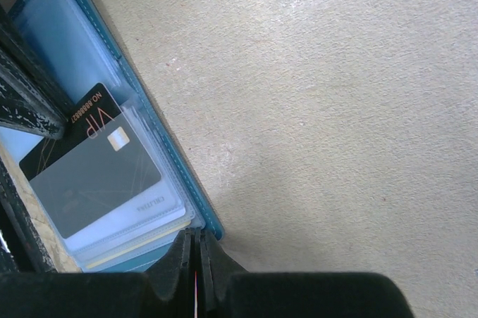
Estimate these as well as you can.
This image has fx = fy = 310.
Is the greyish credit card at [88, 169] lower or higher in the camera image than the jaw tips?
Higher.
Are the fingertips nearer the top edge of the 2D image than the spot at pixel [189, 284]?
Yes.
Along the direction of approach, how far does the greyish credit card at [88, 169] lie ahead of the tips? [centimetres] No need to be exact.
4 centimetres.
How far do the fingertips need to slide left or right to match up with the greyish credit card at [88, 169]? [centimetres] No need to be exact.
6 centimetres left.
